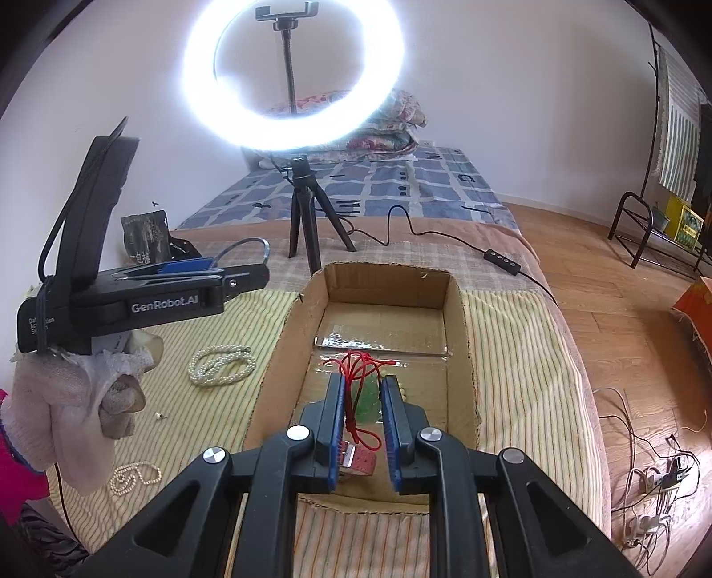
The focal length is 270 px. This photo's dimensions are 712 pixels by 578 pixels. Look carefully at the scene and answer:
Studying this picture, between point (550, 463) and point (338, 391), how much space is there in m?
0.25

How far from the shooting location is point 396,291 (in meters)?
0.34

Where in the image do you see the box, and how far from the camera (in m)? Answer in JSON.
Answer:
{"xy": [387, 285], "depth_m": 0.342}

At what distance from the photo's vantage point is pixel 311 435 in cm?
7.4

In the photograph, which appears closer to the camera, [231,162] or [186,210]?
[186,210]

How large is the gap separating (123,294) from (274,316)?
0.922 ft

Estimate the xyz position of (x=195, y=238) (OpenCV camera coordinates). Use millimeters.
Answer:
(-412, -180, 586)

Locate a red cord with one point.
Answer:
(358, 367)

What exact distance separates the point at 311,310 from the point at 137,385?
220 millimetres

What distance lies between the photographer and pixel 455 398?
23.8 cm

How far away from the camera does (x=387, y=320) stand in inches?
13.38

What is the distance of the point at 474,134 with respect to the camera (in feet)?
3.98

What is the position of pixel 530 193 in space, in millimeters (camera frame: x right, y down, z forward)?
(1081, -738, 1362)

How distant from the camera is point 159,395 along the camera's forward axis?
0.28 meters

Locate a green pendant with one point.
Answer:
(367, 400)

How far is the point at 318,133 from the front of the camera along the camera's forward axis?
0.923 ft

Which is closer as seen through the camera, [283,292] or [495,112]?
[283,292]

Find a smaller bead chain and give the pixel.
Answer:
[134, 478]

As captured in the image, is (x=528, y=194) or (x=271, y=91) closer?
(x=271, y=91)

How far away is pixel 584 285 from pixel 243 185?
148.1 cm

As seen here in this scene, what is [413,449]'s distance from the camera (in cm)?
7.1
